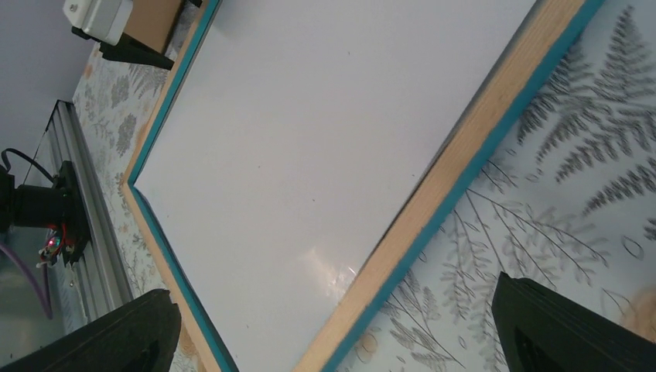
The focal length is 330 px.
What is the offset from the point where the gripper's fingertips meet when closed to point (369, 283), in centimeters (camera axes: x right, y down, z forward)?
(2.1, 2.1, 9.8)

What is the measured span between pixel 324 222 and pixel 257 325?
9.8 cm

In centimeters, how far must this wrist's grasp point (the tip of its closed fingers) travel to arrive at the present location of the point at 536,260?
11.1

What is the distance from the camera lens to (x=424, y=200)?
0.594ft

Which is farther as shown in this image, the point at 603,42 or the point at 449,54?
the point at 449,54

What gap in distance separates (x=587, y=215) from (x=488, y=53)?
0.318 feet

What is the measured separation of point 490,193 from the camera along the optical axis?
17.1cm

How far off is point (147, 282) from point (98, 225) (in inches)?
6.66

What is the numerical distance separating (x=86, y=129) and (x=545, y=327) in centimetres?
70.3

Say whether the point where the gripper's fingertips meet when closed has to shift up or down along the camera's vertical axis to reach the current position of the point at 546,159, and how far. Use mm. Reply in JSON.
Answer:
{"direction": "up", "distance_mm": 48}

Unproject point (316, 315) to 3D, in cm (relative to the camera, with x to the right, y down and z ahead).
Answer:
(-0.8, 8.4, 22.1)

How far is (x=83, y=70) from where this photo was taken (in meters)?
0.690

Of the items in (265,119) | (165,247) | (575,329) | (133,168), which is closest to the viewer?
(575,329)

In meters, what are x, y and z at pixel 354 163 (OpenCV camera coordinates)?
(0.017, -0.017, 0.222)

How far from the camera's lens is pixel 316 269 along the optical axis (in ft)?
0.746

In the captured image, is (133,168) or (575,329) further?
(133,168)

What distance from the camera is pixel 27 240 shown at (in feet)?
1.984

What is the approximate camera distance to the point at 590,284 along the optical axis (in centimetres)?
14.1

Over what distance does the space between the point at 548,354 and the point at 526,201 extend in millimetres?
103

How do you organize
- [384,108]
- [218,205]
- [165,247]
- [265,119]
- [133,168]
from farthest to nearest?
[133,168] > [165,247] > [218,205] > [265,119] > [384,108]

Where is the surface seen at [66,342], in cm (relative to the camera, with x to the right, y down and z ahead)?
(-4.9, 2.9, 6.2)

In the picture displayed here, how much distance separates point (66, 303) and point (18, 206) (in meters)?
0.152

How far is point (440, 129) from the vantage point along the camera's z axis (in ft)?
0.623

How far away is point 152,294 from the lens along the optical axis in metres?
0.084

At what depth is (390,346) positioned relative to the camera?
0.620 feet

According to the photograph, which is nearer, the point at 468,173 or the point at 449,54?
the point at 468,173

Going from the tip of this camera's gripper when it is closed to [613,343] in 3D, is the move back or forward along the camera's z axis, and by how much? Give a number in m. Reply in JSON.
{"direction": "back", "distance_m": 0.038}
